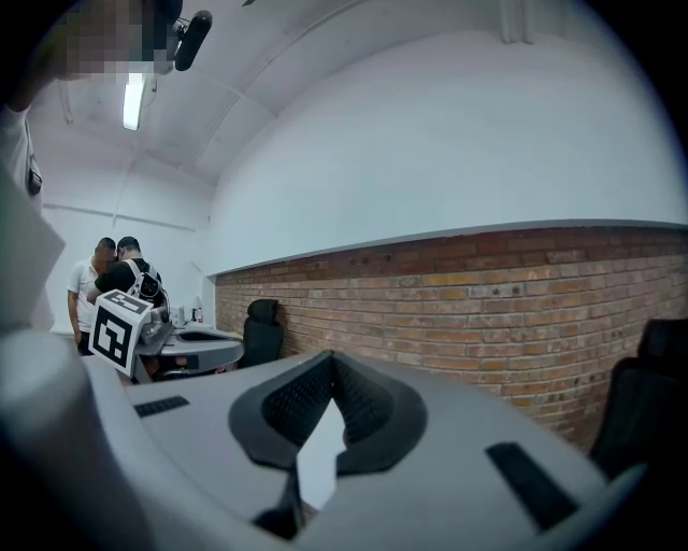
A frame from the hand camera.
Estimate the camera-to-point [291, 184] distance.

96.3 cm

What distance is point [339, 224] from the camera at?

74.2 cm

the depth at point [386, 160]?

62.7 cm

